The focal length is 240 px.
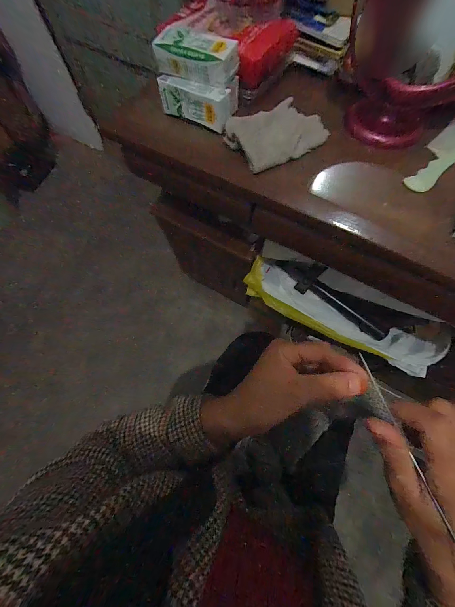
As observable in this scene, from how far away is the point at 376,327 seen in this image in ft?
1.860

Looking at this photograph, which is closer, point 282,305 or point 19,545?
point 19,545

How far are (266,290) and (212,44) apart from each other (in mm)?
454

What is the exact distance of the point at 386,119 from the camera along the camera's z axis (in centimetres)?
38.9

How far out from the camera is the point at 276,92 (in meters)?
0.444

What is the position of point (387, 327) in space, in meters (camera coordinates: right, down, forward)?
(0.379, 0.058, 0.561)

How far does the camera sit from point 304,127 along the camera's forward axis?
36.6 cm

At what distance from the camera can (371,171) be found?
368mm

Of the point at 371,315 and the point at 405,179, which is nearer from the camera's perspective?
the point at 405,179

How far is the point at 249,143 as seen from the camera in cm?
34.9

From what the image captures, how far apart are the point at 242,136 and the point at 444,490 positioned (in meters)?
0.433

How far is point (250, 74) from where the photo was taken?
1.299 ft

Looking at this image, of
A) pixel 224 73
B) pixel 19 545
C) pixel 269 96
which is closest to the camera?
pixel 19 545

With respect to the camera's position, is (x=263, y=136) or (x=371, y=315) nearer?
(x=263, y=136)

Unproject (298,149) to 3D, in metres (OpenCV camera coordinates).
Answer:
(0.111, -0.239, 0.366)

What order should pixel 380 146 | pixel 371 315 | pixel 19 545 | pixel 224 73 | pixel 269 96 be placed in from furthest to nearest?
pixel 371 315 → pixel 269 96 → pixel 380 146 → pixel 224 73 → pixel 19 545

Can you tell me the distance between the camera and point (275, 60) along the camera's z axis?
40.6 centimetres

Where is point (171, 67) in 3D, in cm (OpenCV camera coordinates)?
(-8.7, -36.9, 36.9)

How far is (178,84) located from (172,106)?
0.099 ft

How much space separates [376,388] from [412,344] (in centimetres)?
46.4

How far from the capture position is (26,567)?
0.119m

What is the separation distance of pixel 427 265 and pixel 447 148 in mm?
203

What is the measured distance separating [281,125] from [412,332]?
517 millimetres
